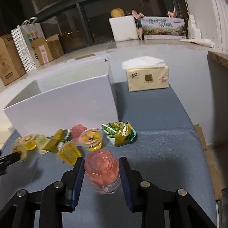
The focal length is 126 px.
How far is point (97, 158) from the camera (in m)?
0.11
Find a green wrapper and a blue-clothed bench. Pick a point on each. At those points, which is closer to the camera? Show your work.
Green wrapper: at (120, 133), depth ~ 21.5 cm
Blue-clothed bench: at (163, 161), depth ~ 18.7 cm
Comparison: 18.7 < 21.5
Closer to the camera: blue-clothed bench
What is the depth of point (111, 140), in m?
0.22
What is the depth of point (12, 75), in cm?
72.6
